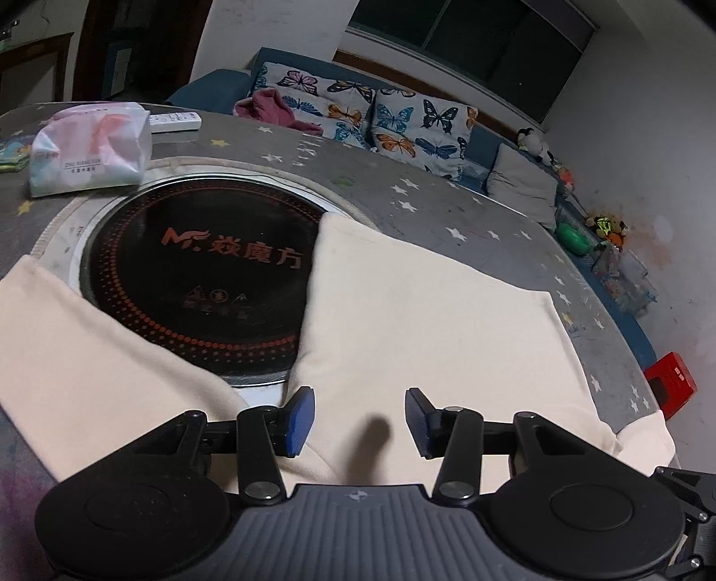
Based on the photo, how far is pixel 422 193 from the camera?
18.17 inches

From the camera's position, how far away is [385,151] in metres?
1.560

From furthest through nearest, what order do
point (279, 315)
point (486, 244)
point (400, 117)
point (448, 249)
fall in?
point (400, 117) → point (486, 244) → point (448, 249) → point (279, 315)

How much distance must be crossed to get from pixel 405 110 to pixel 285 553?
1896 mm

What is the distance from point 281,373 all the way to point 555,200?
2596mm

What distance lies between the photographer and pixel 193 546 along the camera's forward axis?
41 millimetres

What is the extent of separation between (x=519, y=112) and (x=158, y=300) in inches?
125.24

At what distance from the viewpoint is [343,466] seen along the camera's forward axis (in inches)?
6.01

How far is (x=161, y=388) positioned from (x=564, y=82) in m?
3.626

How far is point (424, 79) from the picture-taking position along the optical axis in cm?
196.8

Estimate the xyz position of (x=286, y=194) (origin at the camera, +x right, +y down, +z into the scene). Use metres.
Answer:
(-0.075, -0.124, 0.322)

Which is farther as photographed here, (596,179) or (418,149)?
(596,179)

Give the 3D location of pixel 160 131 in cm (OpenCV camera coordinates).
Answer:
(-25.4, -23.4, 32.0)

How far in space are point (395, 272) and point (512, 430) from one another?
0.203 m

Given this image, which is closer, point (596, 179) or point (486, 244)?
point (486, 244)

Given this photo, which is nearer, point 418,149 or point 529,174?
point 418,149

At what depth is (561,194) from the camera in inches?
81.89

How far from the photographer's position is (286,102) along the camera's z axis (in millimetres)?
1303

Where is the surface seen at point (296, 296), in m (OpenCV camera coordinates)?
(-0.044, -0.013, 0.230)

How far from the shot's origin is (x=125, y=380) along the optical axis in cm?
14.0

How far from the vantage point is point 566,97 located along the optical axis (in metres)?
2.139

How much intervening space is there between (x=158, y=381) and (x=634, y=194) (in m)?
2.685

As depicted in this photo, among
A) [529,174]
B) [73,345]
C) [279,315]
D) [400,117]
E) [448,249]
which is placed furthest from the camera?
[529,174]
